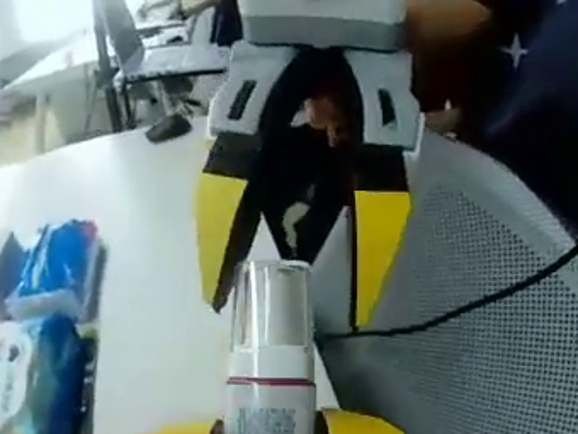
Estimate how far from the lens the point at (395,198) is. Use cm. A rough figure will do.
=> Estimated at 13 cm.
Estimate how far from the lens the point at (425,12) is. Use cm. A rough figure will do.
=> Estimated at 20 cm.
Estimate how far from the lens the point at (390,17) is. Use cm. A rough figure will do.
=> Estimated at 14 cm.
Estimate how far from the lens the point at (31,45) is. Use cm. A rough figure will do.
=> Estimated at 342 cm.
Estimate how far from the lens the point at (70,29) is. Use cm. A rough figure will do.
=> Estimated at 357 cm.
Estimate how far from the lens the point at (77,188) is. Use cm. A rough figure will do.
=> Estimated at 56 cm.
